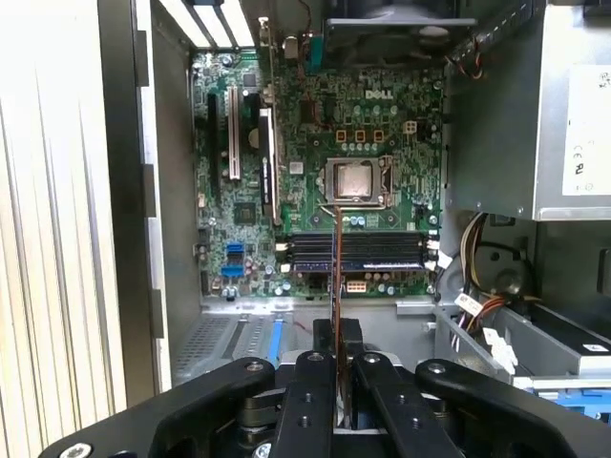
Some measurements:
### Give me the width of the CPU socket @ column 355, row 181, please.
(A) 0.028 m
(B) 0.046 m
(B) 0.046 m

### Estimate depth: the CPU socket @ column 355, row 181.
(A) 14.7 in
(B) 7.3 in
(A) 14.7 in

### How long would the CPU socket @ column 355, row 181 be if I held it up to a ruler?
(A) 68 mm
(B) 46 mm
(A) 68 mm

